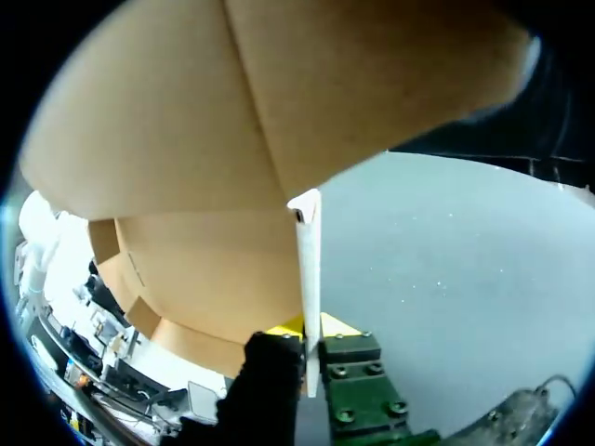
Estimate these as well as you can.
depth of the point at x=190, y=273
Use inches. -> 4.8 in
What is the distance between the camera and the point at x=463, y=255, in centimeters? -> 19.4 cm
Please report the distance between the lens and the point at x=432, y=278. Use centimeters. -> 19.6 cm
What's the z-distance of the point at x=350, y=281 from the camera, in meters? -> 0.252 m
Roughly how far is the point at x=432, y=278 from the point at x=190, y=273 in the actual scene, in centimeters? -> 24.7 cm
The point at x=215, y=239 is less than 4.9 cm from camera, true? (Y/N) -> N
